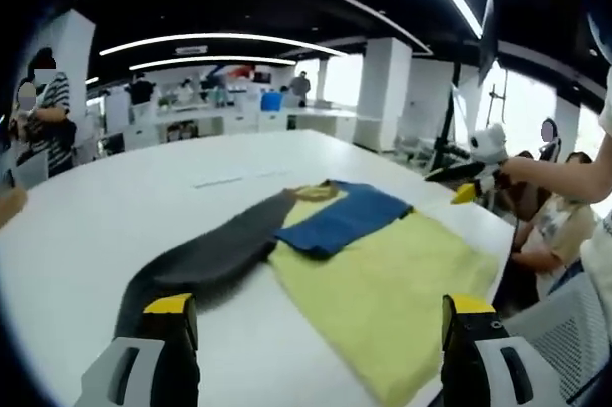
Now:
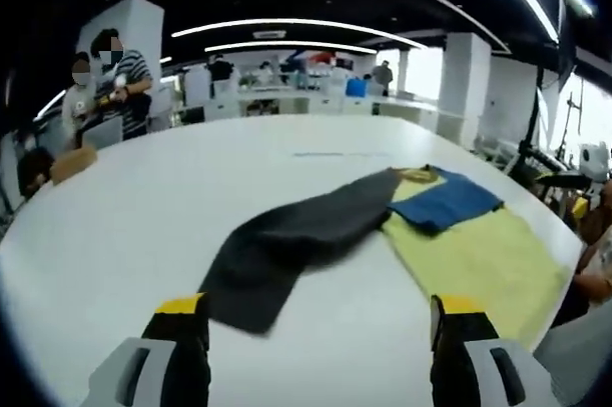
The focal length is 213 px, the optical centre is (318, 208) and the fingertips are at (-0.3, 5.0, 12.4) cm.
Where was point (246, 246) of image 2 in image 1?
[145, 290]
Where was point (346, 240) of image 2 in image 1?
[223, 279]
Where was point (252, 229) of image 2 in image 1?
[149, 273]
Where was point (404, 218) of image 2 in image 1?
[291, 246]
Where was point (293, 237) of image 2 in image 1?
[177, 282]
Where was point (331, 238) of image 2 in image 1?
[208, 280]
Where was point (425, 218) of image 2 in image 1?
[313, 243]
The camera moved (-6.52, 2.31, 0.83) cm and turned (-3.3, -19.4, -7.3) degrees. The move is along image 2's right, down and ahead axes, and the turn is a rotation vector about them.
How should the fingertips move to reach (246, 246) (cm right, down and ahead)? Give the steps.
In image 1: (145, 290)
Lens distortion: too large to triangulate
Estimated depth ≈ 22.4 cm
Right of the camera ≈ -8.0 cm
Down from the camera ≈ 4.2 cm
Offset = (right, down, depth) - fingertips = (-8.0, 4.2, 22.4) - (-0.3, 5.0, 12.4) = (-7.7, -0.8, 10.0) cm
Between the fingers? no
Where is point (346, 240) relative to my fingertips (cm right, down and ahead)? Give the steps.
In image 1: (223, 279)
Lens distortion: too large to triangulate
Estimated depth ≈ 25.3 cm
Right of the camera = (x - centre x) * depth / focal length = (346 - 318) * 25.3 / 213 = 3.3 cm
Down from the camera = (y - centre y) * depth / focal length = (240 - 208) * 25.3 / 213 = 3.8 cm
Offset = (right, down, depth) - fingertips = (3.3, 3.8, 25.3) - (-0.3, 5.0, 12.4) = (3.6, -1.2, 12.9) cm
Between the fingers? no
